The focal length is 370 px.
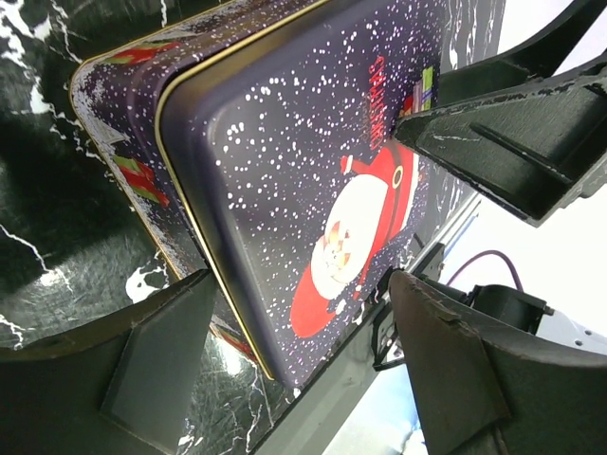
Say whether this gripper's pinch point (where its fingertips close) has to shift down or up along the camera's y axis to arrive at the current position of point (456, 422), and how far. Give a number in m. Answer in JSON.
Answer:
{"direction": "down", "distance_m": 0.026}

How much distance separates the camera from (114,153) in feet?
0.413

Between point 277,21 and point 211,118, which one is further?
point 277,21

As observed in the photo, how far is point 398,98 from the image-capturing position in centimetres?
17.5

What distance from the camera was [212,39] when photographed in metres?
0.113

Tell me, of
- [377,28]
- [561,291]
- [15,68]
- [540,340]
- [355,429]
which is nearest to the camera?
[540,340]

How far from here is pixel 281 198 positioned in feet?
0.424

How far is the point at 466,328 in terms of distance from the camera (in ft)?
0.285

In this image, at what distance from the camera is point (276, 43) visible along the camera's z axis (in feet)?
0.362

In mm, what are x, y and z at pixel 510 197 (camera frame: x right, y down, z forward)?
(98, -16, 176)

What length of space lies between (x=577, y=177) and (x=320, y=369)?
27.4 centimetres

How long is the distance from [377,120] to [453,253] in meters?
0.531

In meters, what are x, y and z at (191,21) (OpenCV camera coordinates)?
(-0.044, -0.081, 0.142)

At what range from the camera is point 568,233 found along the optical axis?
0.645 metres

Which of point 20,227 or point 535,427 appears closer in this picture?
point 535,427

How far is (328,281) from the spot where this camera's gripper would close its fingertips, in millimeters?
34

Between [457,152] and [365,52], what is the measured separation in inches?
2.67

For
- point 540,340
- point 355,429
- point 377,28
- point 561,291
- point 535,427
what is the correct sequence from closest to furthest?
point 535,427, point 540,340, point 377,28, point 355,429, point 561,291

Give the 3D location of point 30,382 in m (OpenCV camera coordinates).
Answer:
(-0.039, 0.022, 0.052)

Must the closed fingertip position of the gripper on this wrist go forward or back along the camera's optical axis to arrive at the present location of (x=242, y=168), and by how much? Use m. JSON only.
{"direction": "back", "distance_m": 0.040}

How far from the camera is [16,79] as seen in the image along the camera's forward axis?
117 millimetres

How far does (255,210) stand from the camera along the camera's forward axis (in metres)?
0.121

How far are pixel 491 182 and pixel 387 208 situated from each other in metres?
0.055

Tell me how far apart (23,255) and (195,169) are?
0.272ft

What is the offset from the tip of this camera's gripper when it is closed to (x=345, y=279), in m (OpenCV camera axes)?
(0.023, 0.006, 0.046)

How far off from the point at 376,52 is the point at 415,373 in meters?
0.120

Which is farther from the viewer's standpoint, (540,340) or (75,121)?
(75,121)
